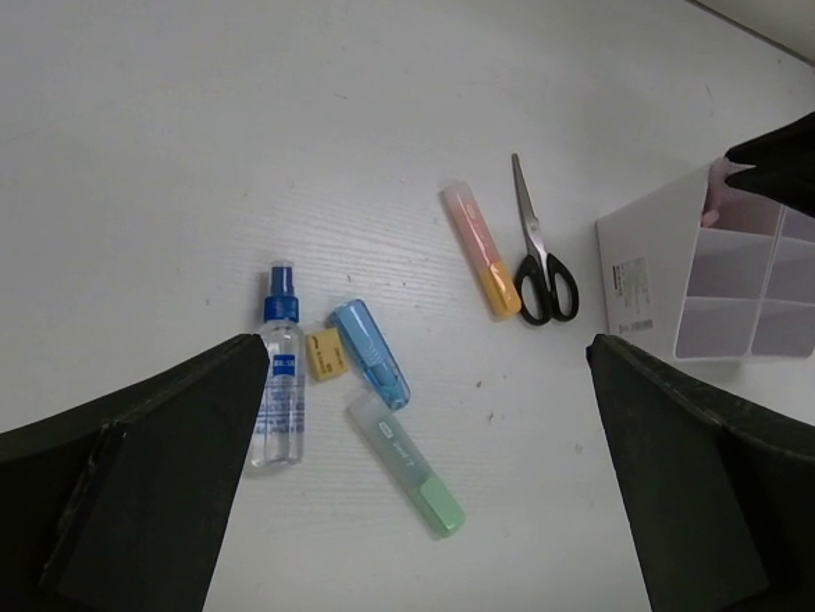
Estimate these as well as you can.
### Stitching this image onto the left end of a panorama, would the bottle at pixel (276, 445) sit nearer the stitch line than the far edge?
a. no b. yes
a

### If the bottle at pixel (276, 445) swapped spots with whatever lies at the centre of the frame, would the centre item head right or left?
a. right b. left
b

